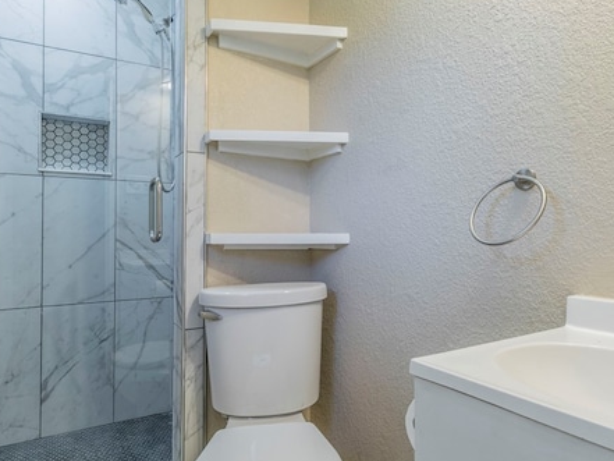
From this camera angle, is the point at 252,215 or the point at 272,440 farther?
the point at 252,215

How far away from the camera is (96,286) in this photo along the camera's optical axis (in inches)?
85.4

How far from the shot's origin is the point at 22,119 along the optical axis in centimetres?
205

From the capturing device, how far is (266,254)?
166cm

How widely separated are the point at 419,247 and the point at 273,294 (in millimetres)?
478

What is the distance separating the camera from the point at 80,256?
215cm

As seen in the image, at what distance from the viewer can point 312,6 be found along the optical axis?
1.74 metres

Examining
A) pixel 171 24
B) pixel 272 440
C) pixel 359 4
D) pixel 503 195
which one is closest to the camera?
pixel 503 195

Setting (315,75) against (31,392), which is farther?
(31,392)

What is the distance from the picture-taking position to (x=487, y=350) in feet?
2.20

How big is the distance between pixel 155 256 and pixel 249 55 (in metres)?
1.03

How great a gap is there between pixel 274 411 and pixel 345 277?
48 centimetres

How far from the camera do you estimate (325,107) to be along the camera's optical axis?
1.65 metres

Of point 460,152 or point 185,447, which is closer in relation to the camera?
point 460,152

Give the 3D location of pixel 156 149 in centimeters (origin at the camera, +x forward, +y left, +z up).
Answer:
(220, 68, 37)

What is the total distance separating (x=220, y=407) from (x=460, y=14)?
1311mm

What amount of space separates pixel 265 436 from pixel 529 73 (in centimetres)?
114

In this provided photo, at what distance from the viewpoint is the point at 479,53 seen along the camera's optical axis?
104 cm

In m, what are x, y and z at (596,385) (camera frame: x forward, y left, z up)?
(0.67, -0.47, -0.25)

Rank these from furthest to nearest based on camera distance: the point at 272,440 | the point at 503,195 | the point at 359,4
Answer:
the point at 359,4 → the point at 272,440 → the point at 503,195

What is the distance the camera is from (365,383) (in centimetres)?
137

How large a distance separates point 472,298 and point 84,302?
180 cm

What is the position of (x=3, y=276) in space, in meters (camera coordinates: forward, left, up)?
(2.01, 1.24, -0.20)
